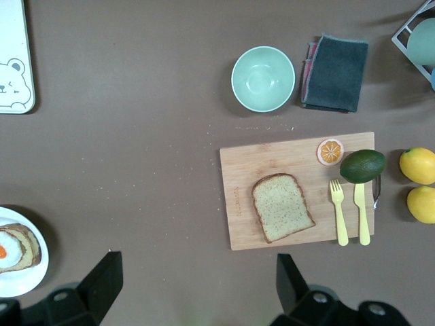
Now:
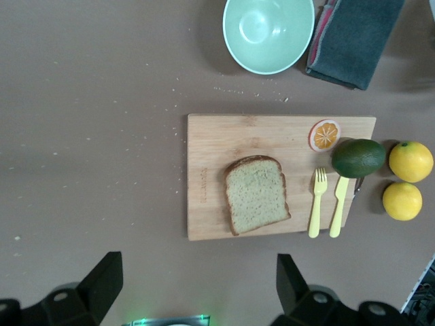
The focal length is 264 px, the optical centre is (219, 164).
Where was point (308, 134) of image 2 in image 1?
[315, 152]
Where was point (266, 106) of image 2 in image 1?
[277, 136]
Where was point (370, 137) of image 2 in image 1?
[372, 148]
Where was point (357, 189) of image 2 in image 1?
[377, 197]
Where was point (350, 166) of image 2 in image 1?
[353, 171]
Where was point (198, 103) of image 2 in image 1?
[225, 140]
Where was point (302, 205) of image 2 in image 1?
[326, 214]
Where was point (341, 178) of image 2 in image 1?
[356, 186]
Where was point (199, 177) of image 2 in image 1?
[233, 195]
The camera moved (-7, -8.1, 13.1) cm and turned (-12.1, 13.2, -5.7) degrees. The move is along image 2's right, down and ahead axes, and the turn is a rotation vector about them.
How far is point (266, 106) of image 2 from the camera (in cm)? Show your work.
In image 1: (277, 136)
Lens distortion: small
Corrected for the turn = (277, 136) rotated by (12.1, -13.2, 5.7) degrees = (222, 82)
Disparity in x = 222 - 266 = -44 px
Pixels from centre = 222 - 219 = 3 px
Depth = (focal length * move right - pixels from centre * move ahead) / disparity = (264 * (-7) - 3 * 13.1) / (-44) = (-1848 - 39.3) / (-44) = -1887.3 / (-44) = 42.9 cm
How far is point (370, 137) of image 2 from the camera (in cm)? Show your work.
In image 1: (372, 148)
Lens distortion: small
Corrected for the turn = (372, 148) rotated by (12.1, -13.2, 5.7) degrees = (306, 106)
Disparity in x = 306 - 370 = -64 px
Pixels from centre = 306 - 219 = 87 px
Depth = (focal length * move right - pixels from centre * move ahead) / disparity = (264 * (-7) - 87 * 13.1) / (-64) = (-1848 - 1139.7) / (-64) = -2987.7 / (-64) = 46.7 cm
